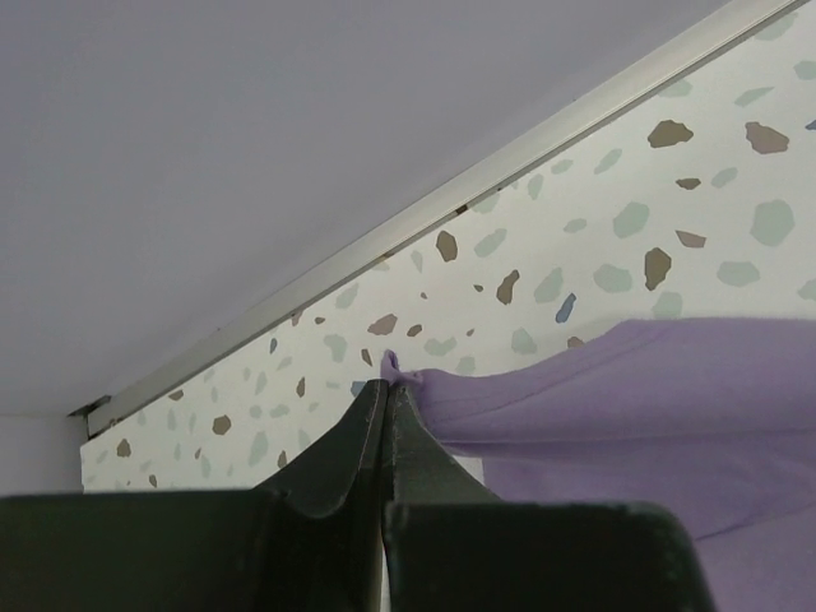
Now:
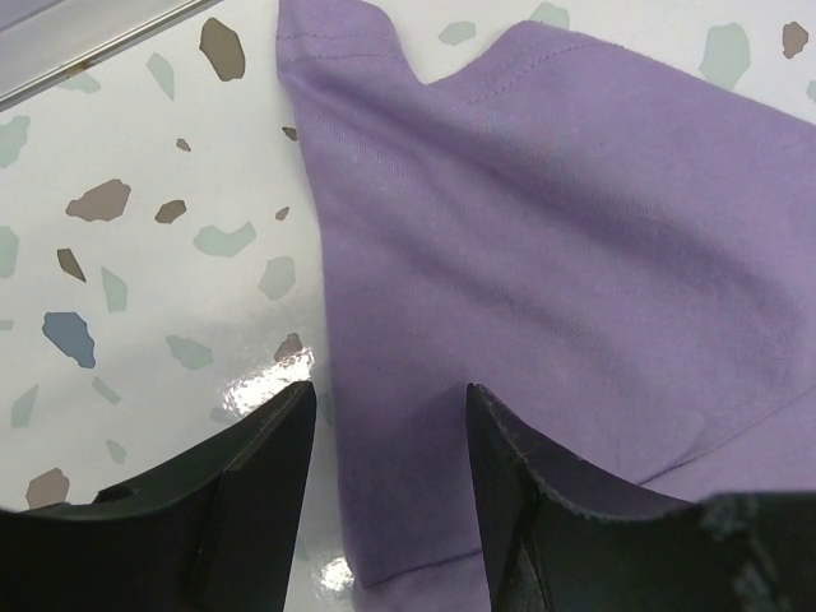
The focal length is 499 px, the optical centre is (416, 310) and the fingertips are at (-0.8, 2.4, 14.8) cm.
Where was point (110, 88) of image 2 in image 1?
[393, 268]
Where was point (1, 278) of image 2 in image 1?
[337, 363]
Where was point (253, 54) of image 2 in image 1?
[461, 247]
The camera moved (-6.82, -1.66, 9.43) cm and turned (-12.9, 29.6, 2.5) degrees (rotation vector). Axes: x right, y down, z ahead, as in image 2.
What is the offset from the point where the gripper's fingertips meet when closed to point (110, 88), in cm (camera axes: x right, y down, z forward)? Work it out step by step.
In image 1: (393, 268)
Lens distortion: too large to triangulate
Depth ≈ 15.6 cm
Right of the camera = (x − centre x) × depth / focal length = (110 − 416) × 15.6 / 499 = -9.6 cm
Down from the camera = (y − centre y) × depth / focal length = (88 − 310) × 15.6 / 499 = -6.9 cm
From the fingertips = (right, down, depth) − fingertips = (-9.6, -6.9, 15.6) − (-0.8, 2.4, 14.8) = (-8.8, -9.3, 0.8) cm
Between the fingers? no
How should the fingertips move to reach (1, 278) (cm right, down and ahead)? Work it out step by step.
In image 1: (337, 363)
Lens distortion: small, but the shift is too small to rely on once the turn is undone
Depth ≈ 15.6 cm
Right of the camera ≈ -13.2 cm
Down from the camera ≈ -1.0 cm
From the fingertips = (right, down, depth) − fingertips = (-13.2, -1.0, 15.6) − (-0.8, 2.4, 14.8) = (-12.4, -3.4, 0.8) cm
Between the fingers? no
